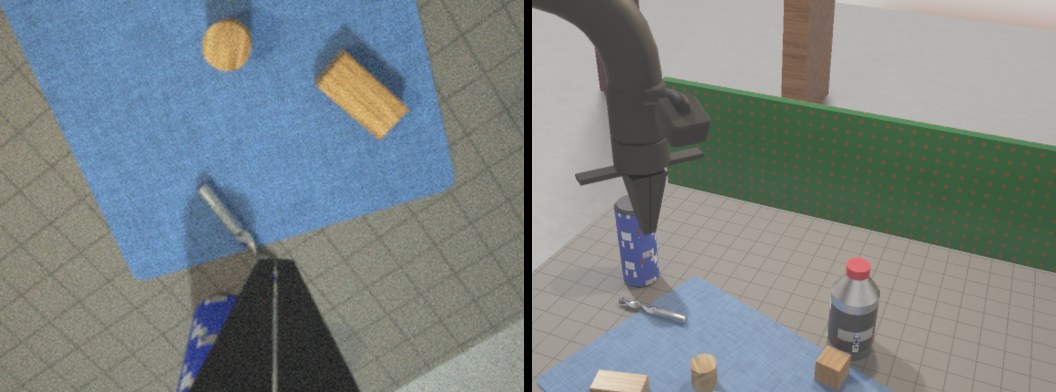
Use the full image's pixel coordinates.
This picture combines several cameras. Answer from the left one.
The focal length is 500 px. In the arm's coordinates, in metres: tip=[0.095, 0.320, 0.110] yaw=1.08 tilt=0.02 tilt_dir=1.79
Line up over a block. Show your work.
Block: at (360, 94)
Spot straight below the gripper: (271, 131)
Gap right in the picture ≈ 0.061 m
Gap up in the picture ≈ 0.034 m
Picture right, in the arm's axes = (cos(yaw), sin(yaw)) = (cos(1.08), sin(1.08)) = (0.471, 0.882)
Picture up, in the arm's axes = (-sin(yaw), cos(yaw)) = (-0.882, 0.471)
Move = gap right × picture right + gap up × picture up = 0.061 × (0.471, 0.882) + 0.034 × (-0.882, 0.471) = (-0.001, 0.070) m
Goal = tip + move = (0.095, 0.320) + (-0.001, 0.070) = (0.094, 0.390) m
Distance to move = √((-0.001)² + 0.070²) = 0.070 m
Already lined up (within 0.02 m)? 0.070 ≥ 0.02, so no
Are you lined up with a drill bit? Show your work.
Drill bit: at (230, 221)
Spot straight below the gripper: (271, 131)
Gap right in the picture ≈ -0.031 m
Gap up in the picture ≈ -0.069 m
Picture right, in the arm's axes = (cos(yaw), sin(yaw)) = (cos(1.08), sin(1.08)) = (0.471, 0.882)
Picture up, in the arm's axes = (-sin(yaw), cos(yaw)) = (-0.882, 0.471)
Move = gap right × picture right + gap up × picture up = -0.031 × (0.471, 0.882) + (-0.069) × (-0.882, 0.471) = (0.046, -0.060) m
Goal = tip + move = (0.095, 0.320) + (0.046, -0.060) = (0.141, 0.260) m
Distance to move = √(0.046² + (-0.060)²) = 0.076 m
Lined up (within 0.02 m)? 0.076 ≥ 0.02, so no
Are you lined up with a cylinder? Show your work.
Cylinder: at (227, 45)
Spot straight below the gripper: (271, 131)
Gap right in the picture ≈ -0.029 m
Gap up in the picture ≈ 0.067 m
Picture right, in the arm's axes = (cos(yaw), sin(yaw)) = (cos(1.08), sin(1.08)) = (0.471, 0.882)
Picture up, in the arm's axes = (-sin(yaw), cos(yaw)) = (-0.882, 0.471)
Move = gap right × picture right + gap up × picture up = -0.029 × (0.471, 0.882) + 0.067 × (-0.882, 0.471) = (-0.073, 0.006) m
Goal = tip + move = (0.095, 0.320) + (-0.073, 0.006) = (0.022, 0.326) m
Distance to move = √((-0.073)² + 0.006²) = 0.073 m
Lined up (within 0.02 m)? 0.073 ≥ 0.02, so no
